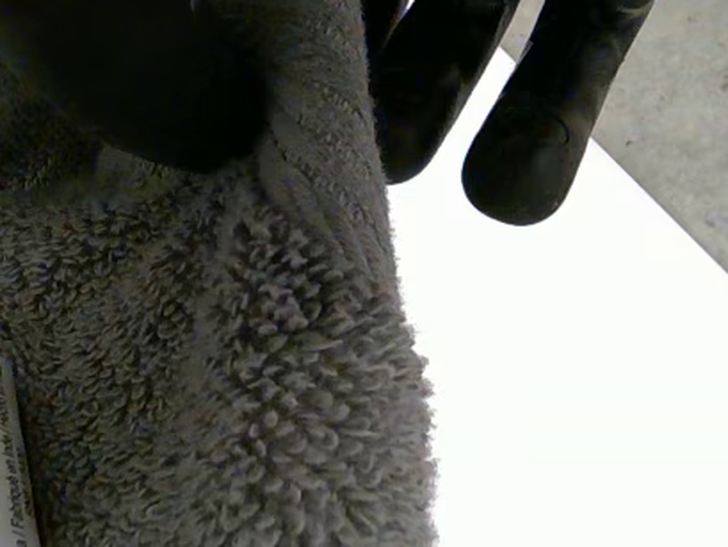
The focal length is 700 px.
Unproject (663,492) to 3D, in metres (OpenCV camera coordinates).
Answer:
(0.156, 0.114, 0.391)

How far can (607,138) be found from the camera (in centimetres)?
62.5

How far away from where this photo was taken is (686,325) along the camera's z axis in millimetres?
518

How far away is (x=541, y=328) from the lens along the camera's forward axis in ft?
1.353

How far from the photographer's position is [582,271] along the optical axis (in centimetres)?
47.4

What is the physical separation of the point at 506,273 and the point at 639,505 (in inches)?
5.43

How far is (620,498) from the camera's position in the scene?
37.3cm

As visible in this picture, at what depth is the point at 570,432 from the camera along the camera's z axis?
0.379 meters

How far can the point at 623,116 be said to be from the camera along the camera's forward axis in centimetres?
61.2

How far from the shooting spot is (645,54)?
0.583 meters

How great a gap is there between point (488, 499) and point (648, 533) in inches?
3.62

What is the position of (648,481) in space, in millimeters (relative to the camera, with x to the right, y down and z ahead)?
(148, 108, 389)

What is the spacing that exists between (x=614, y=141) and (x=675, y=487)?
325mm

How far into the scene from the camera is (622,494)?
37.5 cm

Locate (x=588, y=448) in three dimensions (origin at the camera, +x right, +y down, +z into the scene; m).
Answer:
(0.115, 0.089, 0.380)
